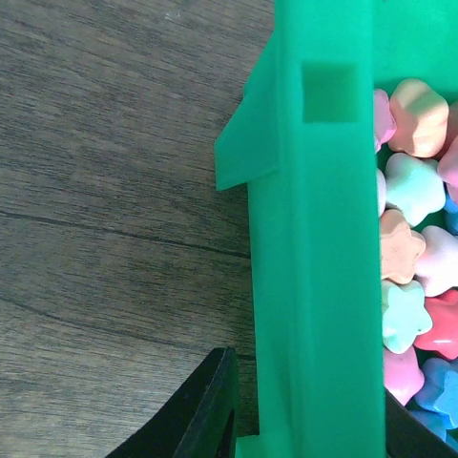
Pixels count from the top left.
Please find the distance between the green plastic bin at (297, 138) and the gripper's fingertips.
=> 70 mm
